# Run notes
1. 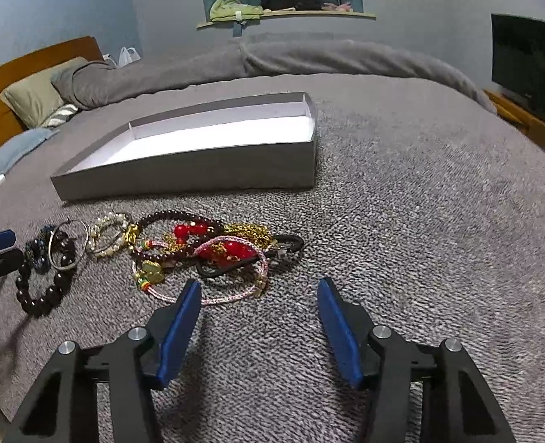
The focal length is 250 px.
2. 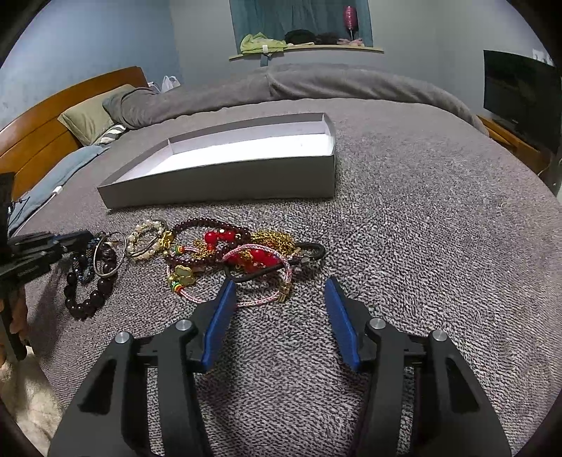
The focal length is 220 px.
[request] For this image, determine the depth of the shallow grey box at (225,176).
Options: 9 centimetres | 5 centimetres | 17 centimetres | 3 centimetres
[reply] 17 centimetres
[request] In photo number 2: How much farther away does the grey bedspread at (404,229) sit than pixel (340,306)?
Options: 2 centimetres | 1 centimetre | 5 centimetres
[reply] 5 centimetres
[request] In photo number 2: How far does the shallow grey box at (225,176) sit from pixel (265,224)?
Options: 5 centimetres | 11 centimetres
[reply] 5 centimetres
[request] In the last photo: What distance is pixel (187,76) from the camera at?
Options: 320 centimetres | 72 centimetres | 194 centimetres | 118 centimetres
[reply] 194 centimetres
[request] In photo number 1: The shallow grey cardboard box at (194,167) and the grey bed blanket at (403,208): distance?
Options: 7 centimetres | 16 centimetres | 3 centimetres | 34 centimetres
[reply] 16 centimetres
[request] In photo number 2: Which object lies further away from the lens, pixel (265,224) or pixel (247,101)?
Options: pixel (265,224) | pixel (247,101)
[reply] pixel (247,101)
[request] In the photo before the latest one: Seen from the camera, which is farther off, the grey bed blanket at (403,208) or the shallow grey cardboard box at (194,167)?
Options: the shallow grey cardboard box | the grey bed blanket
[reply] the shallow grey cardboard box
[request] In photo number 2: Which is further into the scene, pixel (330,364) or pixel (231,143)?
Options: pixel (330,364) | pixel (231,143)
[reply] pixel (231,143)
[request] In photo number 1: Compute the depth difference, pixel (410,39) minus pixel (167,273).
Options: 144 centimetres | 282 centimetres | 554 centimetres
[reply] 144 centimetres
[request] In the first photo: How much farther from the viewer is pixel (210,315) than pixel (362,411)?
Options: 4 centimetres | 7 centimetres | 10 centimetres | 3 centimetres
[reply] 4 centimetres
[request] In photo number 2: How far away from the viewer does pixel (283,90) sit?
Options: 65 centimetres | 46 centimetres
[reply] 65 centimetres
